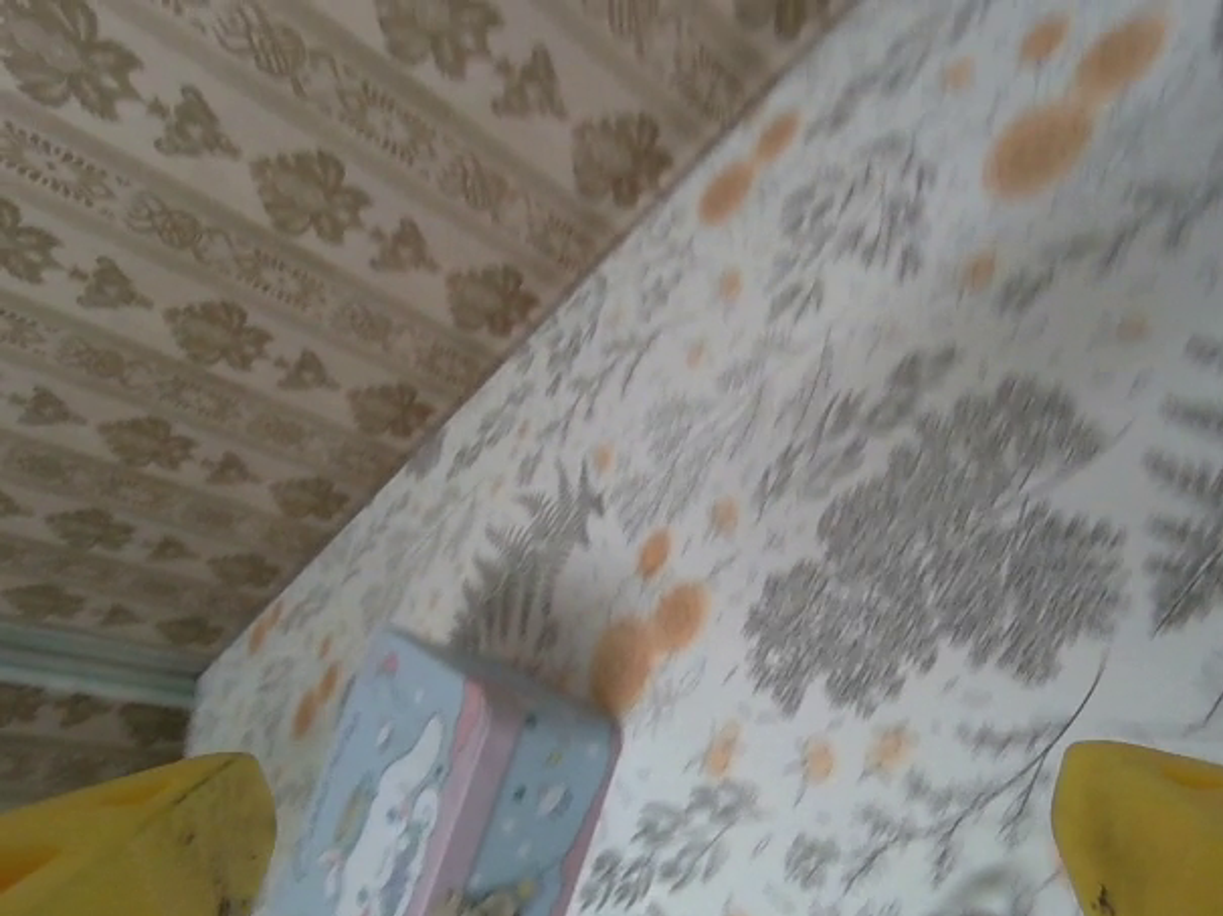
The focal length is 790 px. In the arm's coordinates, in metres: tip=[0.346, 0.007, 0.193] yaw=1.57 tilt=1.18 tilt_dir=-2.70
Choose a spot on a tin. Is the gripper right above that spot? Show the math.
Tin: pixel (455, 830)
Going straight down, the gripper lands at: (1163, 871)
Error right in the image ≈ -0.220 m
Error up in the image ≈ 0.028 m
Image right, in the arm's axes = (cos(yaw), sin(yaw)) = (cos(1.57), sin(1.57)) = (0.001, 1.000)
Image up, in the arm's axes = (-sin(yaw), cos(yaw)) = (-1.000, 0.001)
Move = error right × image right + error up × image up = -0.220 × (0.001, 1.000) + 0.028 × (-1.000, 0.001) = (-0.028, -0.220) m
Goal = tip + move = (0.346, 0.007) + (-0.028, -0.220) = (0.318, -0.213) m
Length of the move = √((-0.028)² + (-0.220)²) = 0.222 m
Lined up (within 0.02 m)? 0.222 ≥ 0.02, so no
